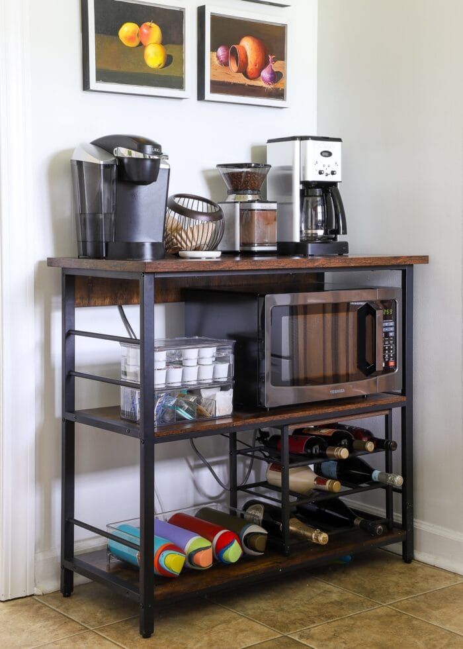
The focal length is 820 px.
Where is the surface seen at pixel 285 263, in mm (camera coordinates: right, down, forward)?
(145, -163, 2215)

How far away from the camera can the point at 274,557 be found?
7.81 ft

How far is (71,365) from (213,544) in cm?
65

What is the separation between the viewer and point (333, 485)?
2.46m

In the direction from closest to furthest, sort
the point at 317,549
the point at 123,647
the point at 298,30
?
the point at 123,647
the point at 317,549
the point at 298,30

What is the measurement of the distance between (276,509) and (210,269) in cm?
87

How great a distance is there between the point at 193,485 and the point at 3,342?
2.73 feet

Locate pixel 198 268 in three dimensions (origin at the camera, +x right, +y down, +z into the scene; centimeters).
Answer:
(-8, -14, 206)

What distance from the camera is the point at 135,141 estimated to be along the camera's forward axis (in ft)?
7.24

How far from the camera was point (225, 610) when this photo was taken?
2.29 metres

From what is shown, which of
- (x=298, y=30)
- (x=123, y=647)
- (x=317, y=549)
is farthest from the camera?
(x=298, y=30)

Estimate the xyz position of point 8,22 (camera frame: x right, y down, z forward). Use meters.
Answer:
(-0.61, -0.83, 2.26)

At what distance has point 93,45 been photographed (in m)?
2.39

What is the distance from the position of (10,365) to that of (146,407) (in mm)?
519

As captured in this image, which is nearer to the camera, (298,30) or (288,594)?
(288,594)

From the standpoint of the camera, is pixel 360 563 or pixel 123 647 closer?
pixel 123 647

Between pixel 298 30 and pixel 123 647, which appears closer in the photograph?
pixel 123 647

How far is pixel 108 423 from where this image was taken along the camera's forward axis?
2199 millimetres

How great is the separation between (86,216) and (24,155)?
25 cm

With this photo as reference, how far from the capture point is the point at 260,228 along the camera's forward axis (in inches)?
100

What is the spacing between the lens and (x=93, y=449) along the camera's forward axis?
2.53 metres

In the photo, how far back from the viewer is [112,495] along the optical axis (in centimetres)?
258

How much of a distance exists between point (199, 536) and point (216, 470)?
52cm
